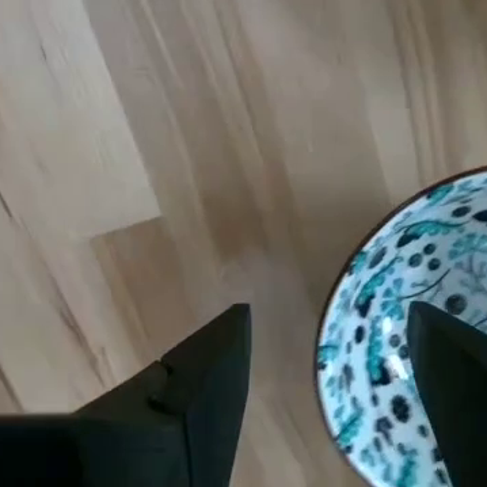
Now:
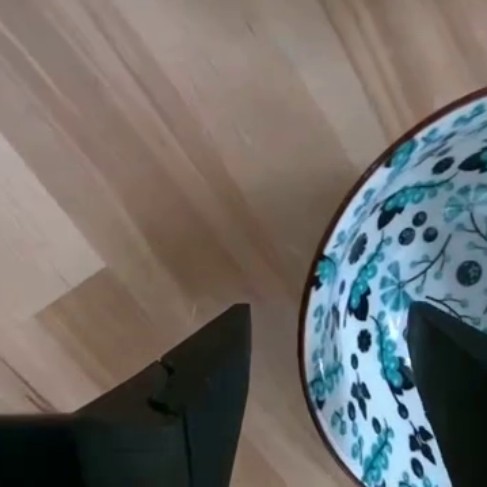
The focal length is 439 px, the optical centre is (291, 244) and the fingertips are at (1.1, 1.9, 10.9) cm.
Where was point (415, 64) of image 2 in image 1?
[459, 126]
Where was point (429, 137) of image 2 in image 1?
[463, 186]
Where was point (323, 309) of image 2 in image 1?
[345, 293]
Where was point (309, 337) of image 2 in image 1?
[333, 307]
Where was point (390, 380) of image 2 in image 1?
[371, 373]
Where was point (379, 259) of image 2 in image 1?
[389, 272]
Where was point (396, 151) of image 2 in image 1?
[438, 189]
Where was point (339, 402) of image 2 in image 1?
[334, 372]
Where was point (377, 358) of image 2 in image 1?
[365, 352]
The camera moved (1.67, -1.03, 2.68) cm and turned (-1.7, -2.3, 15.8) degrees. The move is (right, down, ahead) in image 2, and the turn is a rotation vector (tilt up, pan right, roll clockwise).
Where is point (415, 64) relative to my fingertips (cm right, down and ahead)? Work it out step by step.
In image 1: (459, 126)
Lens distortion: small
Corrected for the turn = (459, 126) rotated by (1.7, 2.3, -15.8) degrees = (440, 65)
Shift in x = 440 - 415 = 25 px
Pixels from centre = 440 - 291 = 149 px
Depth = (focal length × move right - pixels from centre × move ahead) / shift = (439 × 1.67 - 149 × 2.68) / 25 = (733.13 - 399.32) / 25 = 333.81 / 25 = 13.4 cm
Right of the camera = (x - centre x) × depth / focal length = (415 - 291) × 13.4 / 439 = 3.8 cm
Down from the camera = (y - centre y) × depth / focal length = (64 - 244) × 13.4 / 439 = -5.5 cm
Offset = (right, down, depth) - fingertips = (3.8, -5.5, 13.4) - (1.1, 1.9, 10.9) = (2.7, -7.4, 2.5) cm
Is that point where the fingertips would close? no
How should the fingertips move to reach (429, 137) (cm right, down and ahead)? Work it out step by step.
In image 1: (463, 186)
Lens distortion: small
Corrected for the turn = (463, 186) rotated by (1.7, 2.3, -15.8) degrees = (460, 124)
Shift in x = 460 - 429 = 31 px
Pixels from centre = 460 - 291 = 169 px
Depth = (focal length × move right - pixels from centre × move ahead) / shift = (439 × 1.67 - 169 × 2.68) / 31 = (733.13 - 452.92) / 31 = 280.21 / 31 = 9.0 cm
Right of the camera = (x - centre x) × depth / focal length = (429 - 291) × 9.0 / 439 = 2.8 cm
Down from the camera = (y - centre y) × depth / focal length = (137 - 244) × 9.0 / 439 = -2.2 cm
Offset = (right, down, depth) - fingertips = (2.8, -2.2, 9.0) - (1.1, 1.9, 10.9) = (1.7, -4.1, -1.9) cm
Is that point where the fingertips would close? no
